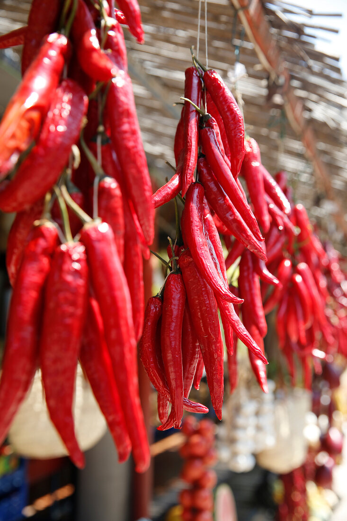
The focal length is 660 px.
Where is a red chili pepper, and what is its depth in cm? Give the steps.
Location: (118, 328)
Edges: (97, 224), (143, 470)
Size in pixels = sqrt((143 - 97)**2 + (470 - 224)**2) = 250 px
True size ~ 13.8 cm
Distance from the camera = focal length * true size / size in pixels = 660 * 13.8 / 250 = 36.4 cm
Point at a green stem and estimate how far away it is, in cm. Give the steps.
Location: (63, 214)
Edges: (56, 185), (70, 241)
Size in pixels = sqrt((70 - 56)**2 + (241 - 185)**2) = 58 px
True size ~ 3.2 cm
Distance from the camera = focal length * true size / size in pixels = 660 * 3.2 / 58 = 36.4 cm
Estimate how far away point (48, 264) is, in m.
0.364
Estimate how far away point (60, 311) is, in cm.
35.4
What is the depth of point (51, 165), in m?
0.359
